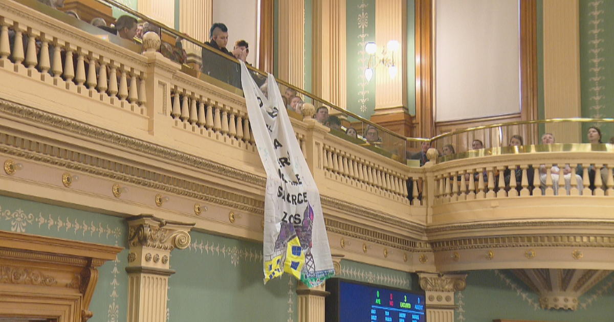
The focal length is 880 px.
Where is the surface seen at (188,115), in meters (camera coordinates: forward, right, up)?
(7.43, -1.01, 0.38)

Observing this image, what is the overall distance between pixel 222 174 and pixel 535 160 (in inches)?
177

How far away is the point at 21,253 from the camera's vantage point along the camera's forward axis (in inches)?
228

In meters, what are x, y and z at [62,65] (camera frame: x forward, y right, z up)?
(6.43, -1.79, 0.70)

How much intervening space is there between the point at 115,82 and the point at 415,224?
4994 millimetres

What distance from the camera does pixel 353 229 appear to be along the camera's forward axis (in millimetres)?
9664

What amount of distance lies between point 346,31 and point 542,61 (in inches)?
135

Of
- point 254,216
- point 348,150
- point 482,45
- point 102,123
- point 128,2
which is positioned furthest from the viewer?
point 482,45

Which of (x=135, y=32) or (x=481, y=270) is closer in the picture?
(x=135, y=32)

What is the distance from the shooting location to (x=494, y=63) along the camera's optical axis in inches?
567

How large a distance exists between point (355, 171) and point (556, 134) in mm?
2576

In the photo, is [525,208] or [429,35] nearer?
[525,208]

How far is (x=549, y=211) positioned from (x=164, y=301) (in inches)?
202

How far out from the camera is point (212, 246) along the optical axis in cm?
770

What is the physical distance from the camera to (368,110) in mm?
14914

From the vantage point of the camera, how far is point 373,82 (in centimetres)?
1498

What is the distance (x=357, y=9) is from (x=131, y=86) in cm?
901

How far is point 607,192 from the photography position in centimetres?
1025

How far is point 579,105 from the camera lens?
13508 mm

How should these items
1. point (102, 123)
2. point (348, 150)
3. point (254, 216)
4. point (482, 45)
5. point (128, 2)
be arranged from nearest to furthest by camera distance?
1. point (102, 123)
2. point (254, 216)
3. point (348, 150)
4. point (128, 2)
5. point (482, 45)

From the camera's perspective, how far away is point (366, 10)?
601 inches

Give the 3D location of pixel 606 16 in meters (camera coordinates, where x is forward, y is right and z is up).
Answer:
(13.59, 4.64, 2.25)

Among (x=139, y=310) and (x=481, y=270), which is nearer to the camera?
(x=139, y=310)
